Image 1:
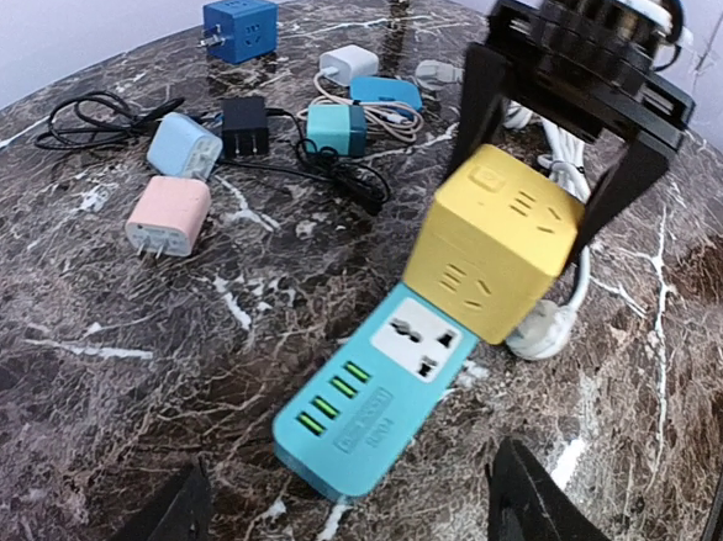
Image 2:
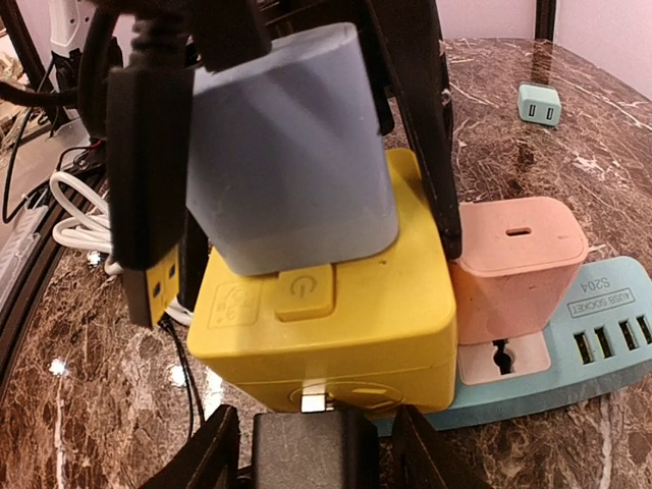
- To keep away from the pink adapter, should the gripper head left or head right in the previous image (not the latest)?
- right
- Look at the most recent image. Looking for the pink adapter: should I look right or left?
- right
